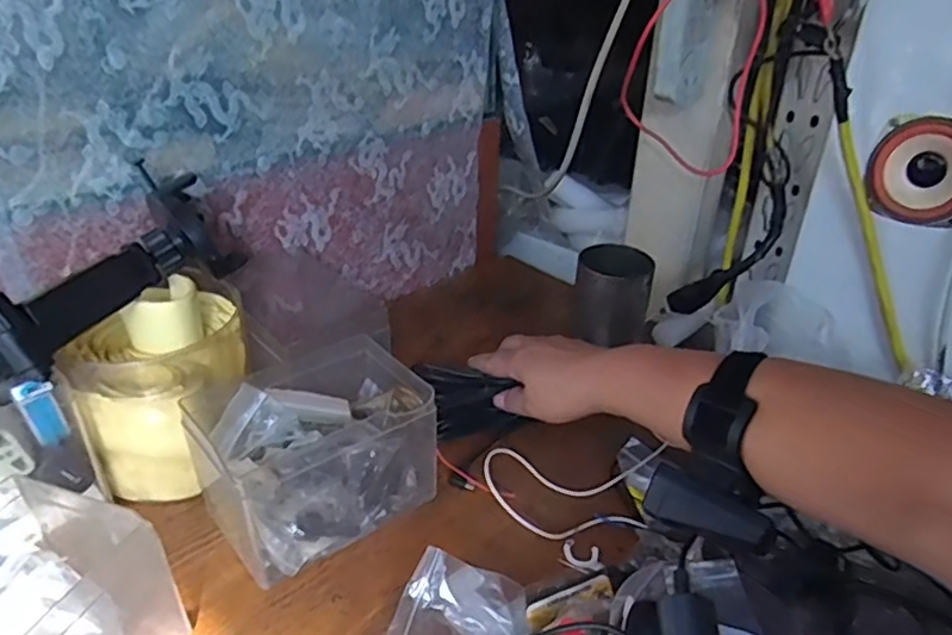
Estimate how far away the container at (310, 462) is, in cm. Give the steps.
Edges: (209, 509), (433, 396)
True span ≈ 17.1 cm
Apparent span = √((433 − 209)² + (509 − 396)²) = 251 px
Focal length ≈ 680 px
Distance = focal length × true span ÷ apparent span = 680 × 17.1 ÷ 251 = 46.3 cm
